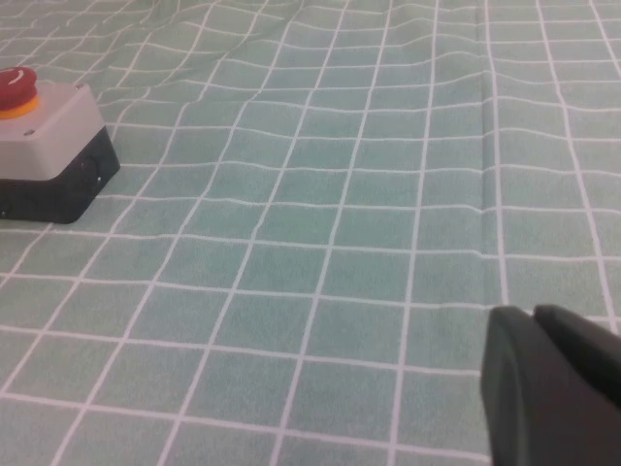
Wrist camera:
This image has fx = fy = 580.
### What distance separates the point at <413, 285> from the camera? Roughly is fine. Use a full sentence.
The camera is separated from the point at <413, 285> by 0.31 meters.

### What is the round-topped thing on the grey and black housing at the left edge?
An emergency stop button

### Measured from the camera, is the point at <481, 294> farther than the box located at <53, 146>?
no

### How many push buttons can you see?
There is one push button.

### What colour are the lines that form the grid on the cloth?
The grid lines are a pale pinkish white.

### The point at <110, 448> or the point at <594, 16>: which one is nearer the camera? Use a full sentence.
Out of the point at <110, 448> and the point at <594, 16>, closest to the camera is the point at <110, 448>.

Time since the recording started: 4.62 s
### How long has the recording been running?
The recording has been running for 4.62 s.

### Which of the point at <437, 197> and the point at <258, 371> is the camera farther from? Use a full sentence.
Out of the point at <437, 197> and the point at <258, 371>, the one further from the camera is the point at <437, 197>.

